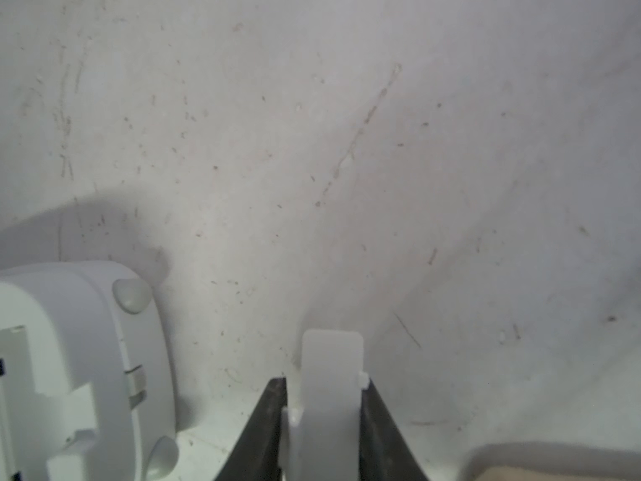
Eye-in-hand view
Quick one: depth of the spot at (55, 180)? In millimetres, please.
127 mm.

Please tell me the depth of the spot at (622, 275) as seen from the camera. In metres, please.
Maybe 0.089 m.

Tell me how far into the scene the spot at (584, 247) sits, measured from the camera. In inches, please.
Roughly 3.6 in.

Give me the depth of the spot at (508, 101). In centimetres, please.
Roughly 9.2 cm.

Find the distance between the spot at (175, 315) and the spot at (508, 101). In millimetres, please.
About 145 mm.

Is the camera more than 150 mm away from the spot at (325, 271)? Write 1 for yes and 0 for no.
0

